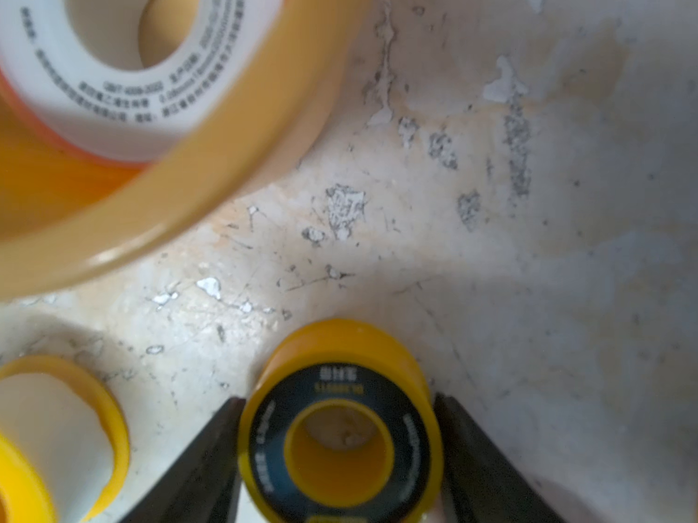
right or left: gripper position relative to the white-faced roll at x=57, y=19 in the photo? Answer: right
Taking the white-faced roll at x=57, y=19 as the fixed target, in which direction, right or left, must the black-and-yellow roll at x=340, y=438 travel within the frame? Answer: left
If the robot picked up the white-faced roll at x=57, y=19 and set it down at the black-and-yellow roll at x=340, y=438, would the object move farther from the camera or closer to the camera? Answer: farther
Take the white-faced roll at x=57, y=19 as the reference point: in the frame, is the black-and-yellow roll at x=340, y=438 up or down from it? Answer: down
